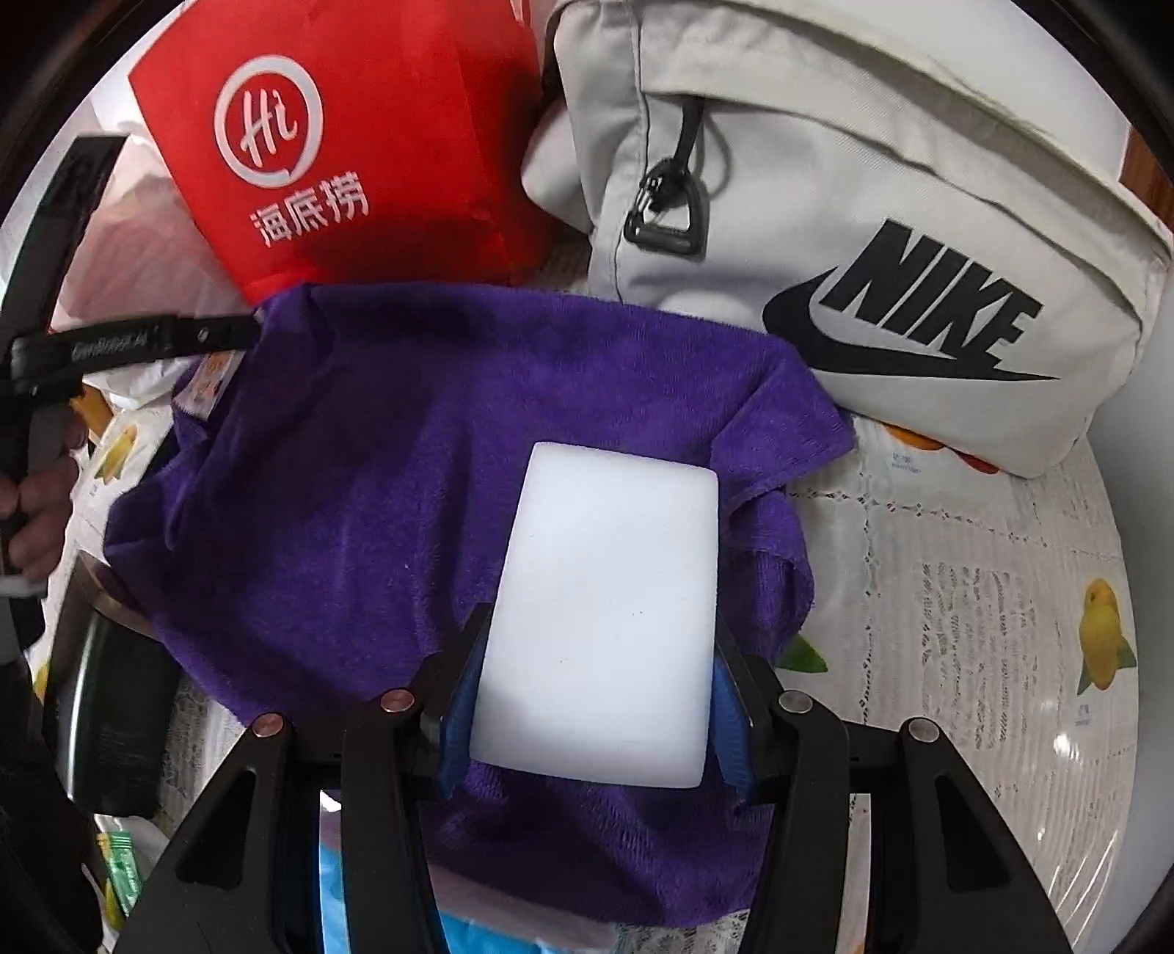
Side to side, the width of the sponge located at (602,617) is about 0.051 m.
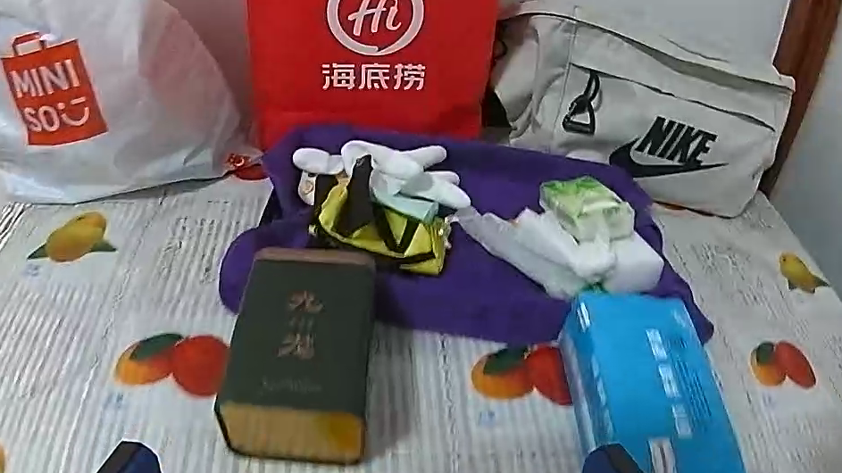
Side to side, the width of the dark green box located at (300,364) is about 0.077 m.
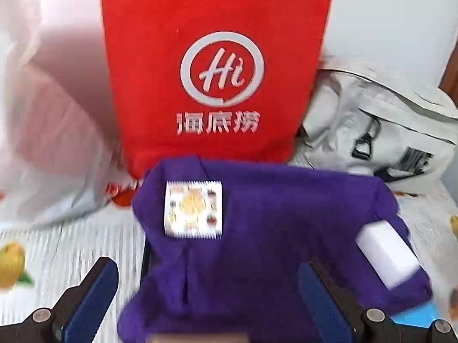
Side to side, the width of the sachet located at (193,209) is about 0.065 m.
